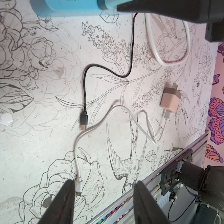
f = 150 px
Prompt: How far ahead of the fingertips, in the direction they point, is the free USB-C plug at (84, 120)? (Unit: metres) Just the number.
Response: 0.111

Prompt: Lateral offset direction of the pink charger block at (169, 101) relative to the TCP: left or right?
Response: right

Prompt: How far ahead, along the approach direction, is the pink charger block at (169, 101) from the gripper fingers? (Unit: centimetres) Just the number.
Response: 23.8

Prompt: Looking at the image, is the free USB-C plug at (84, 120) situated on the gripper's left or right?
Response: left

